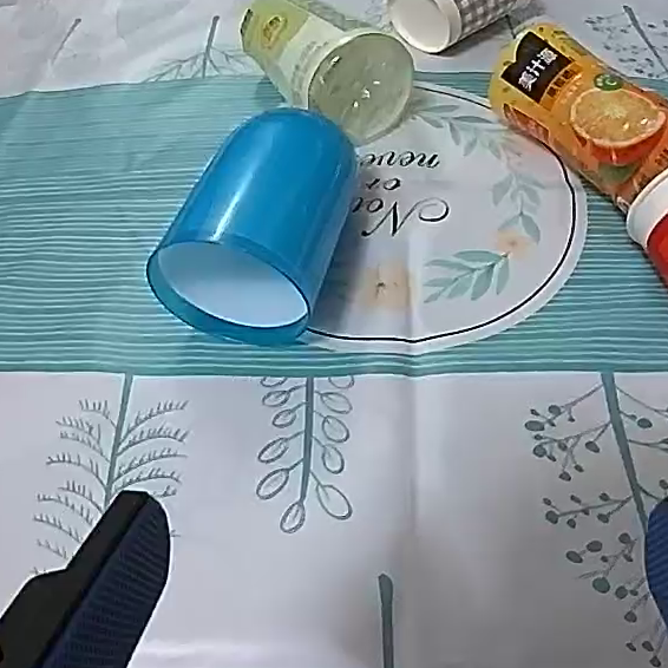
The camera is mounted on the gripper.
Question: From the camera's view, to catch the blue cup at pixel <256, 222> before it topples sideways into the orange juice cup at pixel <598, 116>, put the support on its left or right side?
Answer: right

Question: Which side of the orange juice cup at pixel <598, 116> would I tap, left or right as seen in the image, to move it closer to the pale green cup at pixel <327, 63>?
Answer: right

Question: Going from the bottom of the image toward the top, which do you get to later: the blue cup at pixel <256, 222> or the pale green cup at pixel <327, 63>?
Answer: the pale green cup

